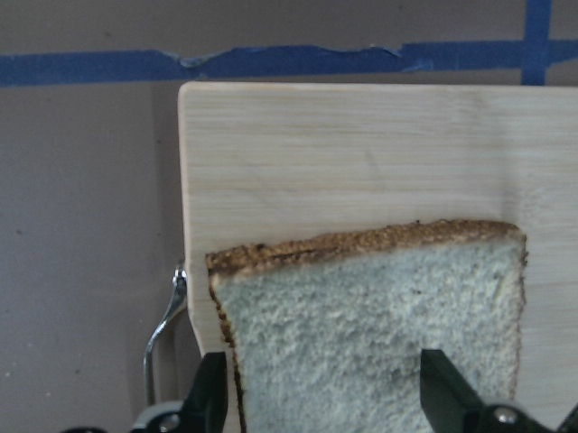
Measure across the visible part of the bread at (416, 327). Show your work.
Real span ≈ 10.1 cm
Endpoints: (234, 351), (519, 314)
Span in pixels = √((519 − 234)² + (351 − 314)²) = 287 px
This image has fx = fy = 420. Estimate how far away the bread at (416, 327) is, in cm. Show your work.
Depth = focal length × real span / span in pixels = 420 × 10.1 / 287 = 14.8 cm
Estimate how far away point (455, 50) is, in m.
0.150
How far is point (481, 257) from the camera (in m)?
0.142
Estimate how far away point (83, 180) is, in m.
0.147
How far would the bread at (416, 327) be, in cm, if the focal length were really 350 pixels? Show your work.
Depth = focal length × real span / span in pixels = 350 × 10.1 / 287 = 12.3 cm
